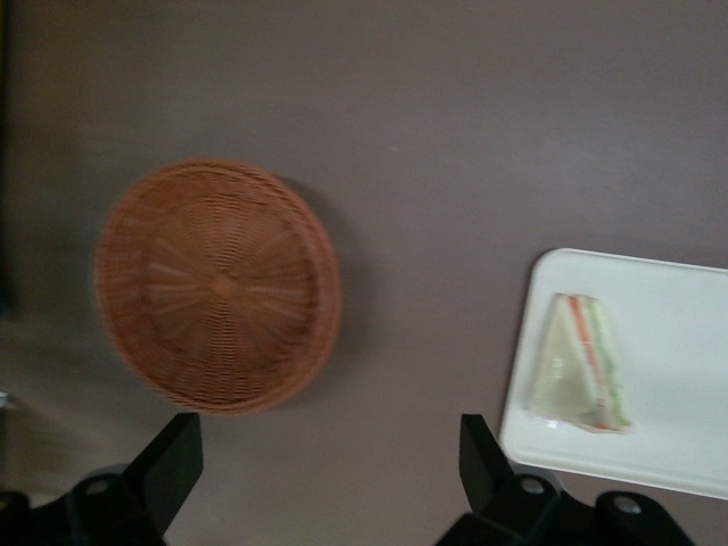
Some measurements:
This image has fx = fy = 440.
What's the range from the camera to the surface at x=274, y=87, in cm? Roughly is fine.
about 50 centimetres

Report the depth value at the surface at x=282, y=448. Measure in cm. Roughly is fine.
about 57 centimetres

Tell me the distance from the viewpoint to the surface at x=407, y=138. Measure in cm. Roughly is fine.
about 49 centimetres

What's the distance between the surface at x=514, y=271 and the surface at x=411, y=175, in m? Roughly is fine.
about 0.16 metres

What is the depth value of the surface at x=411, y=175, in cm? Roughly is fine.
about 50 centimetres

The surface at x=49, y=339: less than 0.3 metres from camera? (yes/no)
no

